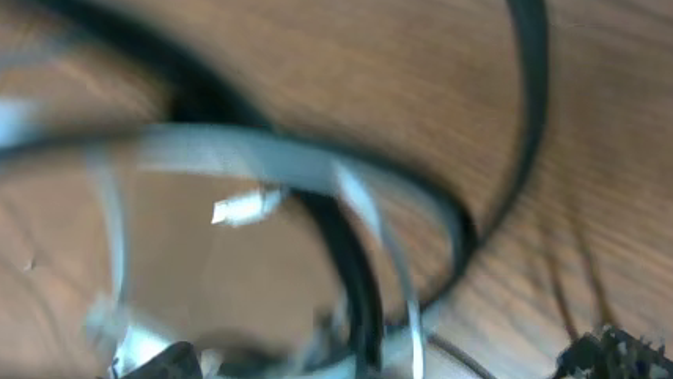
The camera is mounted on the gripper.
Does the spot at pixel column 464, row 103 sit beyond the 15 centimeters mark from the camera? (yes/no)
Yes.

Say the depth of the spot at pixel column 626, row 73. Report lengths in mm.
285 millimeters.

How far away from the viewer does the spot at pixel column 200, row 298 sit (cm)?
44.9 centimeters.

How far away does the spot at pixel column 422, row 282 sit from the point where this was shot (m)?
0.330 meters.

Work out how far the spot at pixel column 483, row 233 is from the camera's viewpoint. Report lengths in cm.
31.4 centimeters.

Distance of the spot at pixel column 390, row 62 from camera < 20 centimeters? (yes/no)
No.

